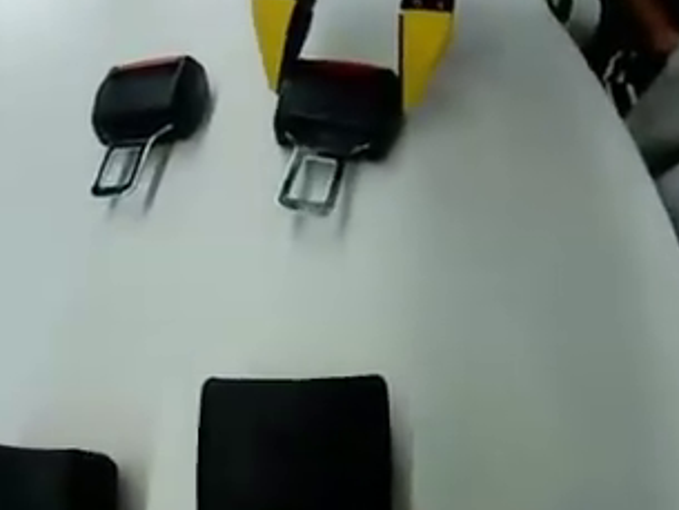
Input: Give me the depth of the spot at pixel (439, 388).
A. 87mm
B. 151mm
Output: B.
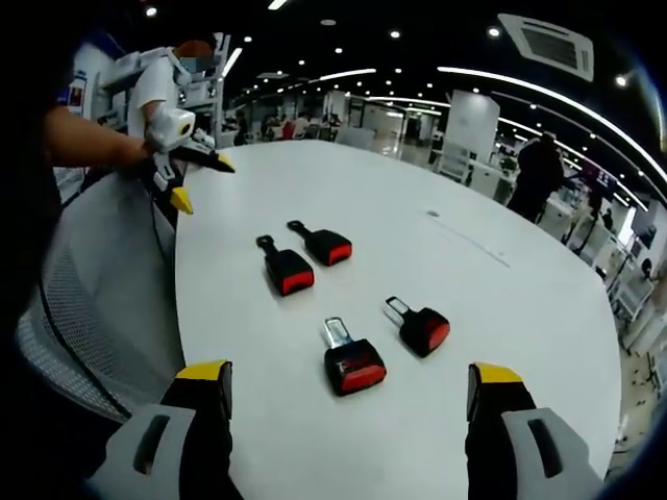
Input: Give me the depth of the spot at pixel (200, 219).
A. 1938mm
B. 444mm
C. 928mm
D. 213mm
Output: B.
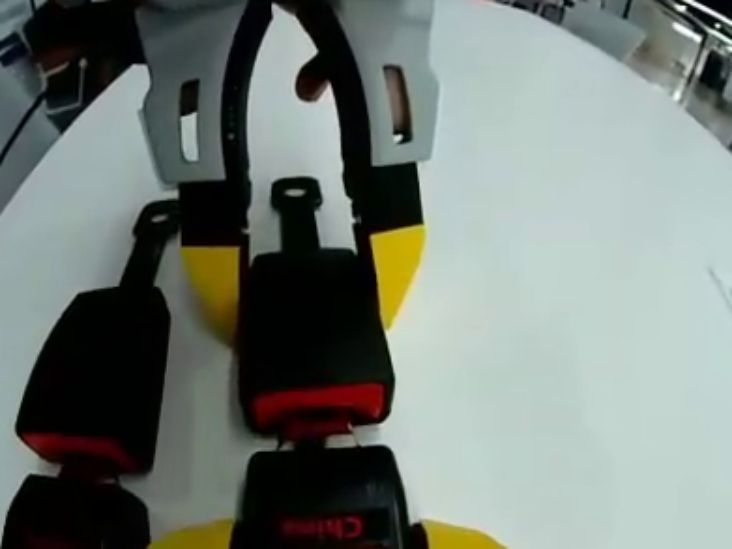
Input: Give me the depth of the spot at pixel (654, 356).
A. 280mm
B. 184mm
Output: B.
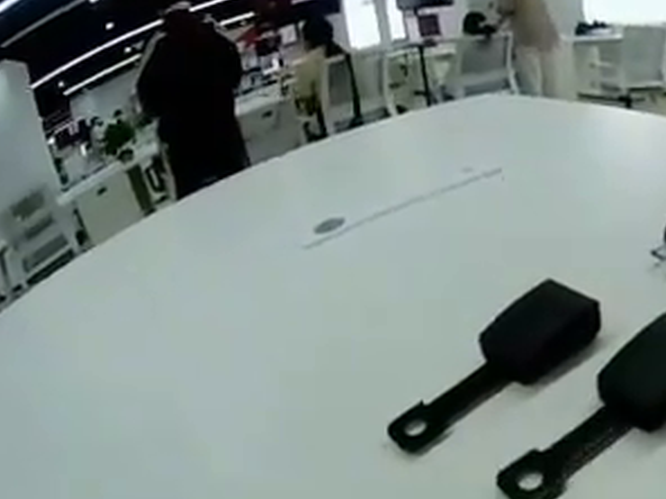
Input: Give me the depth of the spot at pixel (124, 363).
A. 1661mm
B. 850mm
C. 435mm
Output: C.
